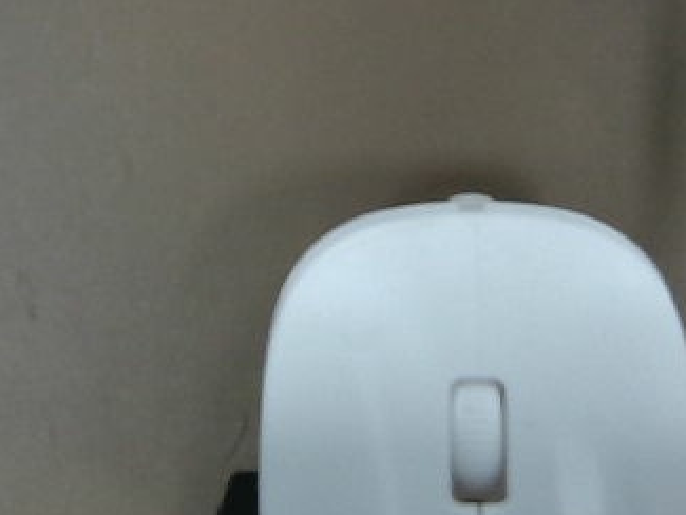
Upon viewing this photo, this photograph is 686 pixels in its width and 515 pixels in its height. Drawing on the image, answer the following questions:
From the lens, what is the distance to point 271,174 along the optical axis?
14.4 centimetres

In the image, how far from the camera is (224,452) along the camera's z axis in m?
0.160

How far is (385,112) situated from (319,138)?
0.034 feet

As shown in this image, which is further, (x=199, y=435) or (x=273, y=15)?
(x=199, y=435)

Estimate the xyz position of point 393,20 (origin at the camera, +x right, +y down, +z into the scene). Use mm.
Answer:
(7, -33, 134)

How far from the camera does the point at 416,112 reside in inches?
5.45

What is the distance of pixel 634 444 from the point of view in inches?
5.01

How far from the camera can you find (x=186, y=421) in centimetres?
15.9

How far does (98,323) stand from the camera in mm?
154

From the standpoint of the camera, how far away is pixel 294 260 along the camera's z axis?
14.8 centimetres

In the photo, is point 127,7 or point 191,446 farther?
point 191,446

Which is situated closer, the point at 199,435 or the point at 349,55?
the point at 349,55

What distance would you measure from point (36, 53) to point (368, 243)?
0.185 ft

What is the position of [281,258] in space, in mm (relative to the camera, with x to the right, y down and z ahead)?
(-9, 0, 148)

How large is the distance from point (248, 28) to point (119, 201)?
0.033 metres

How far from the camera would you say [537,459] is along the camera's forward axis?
0.127 metres

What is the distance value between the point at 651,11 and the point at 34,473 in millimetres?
120

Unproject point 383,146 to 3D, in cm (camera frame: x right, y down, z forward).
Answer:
(0.6, -1.6, 14.1)

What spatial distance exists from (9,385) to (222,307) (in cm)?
3.7

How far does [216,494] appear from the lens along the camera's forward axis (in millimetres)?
163
